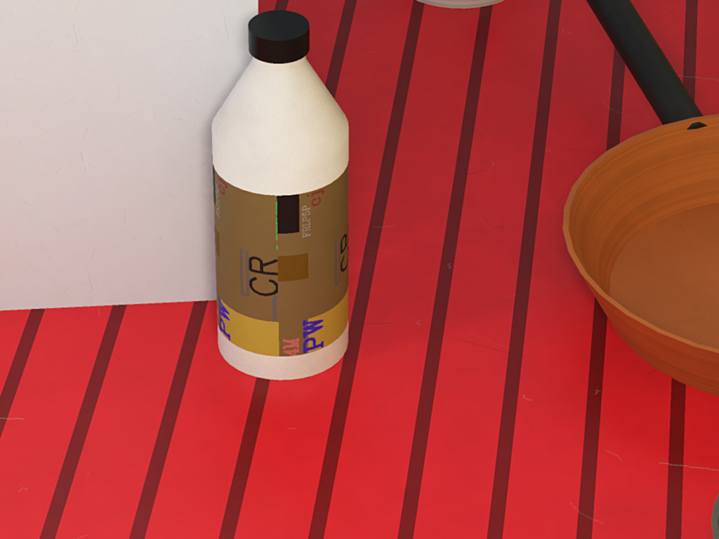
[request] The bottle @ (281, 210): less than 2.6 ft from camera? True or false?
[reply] false
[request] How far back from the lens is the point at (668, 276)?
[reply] 5.1 ft
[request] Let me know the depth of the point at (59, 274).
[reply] 5.0 ft
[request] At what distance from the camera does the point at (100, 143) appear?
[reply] 4.9 ft
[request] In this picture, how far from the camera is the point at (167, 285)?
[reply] 5.0 ft
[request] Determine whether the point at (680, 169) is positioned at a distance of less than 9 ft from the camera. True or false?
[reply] true
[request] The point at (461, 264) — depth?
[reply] 5.2 ft
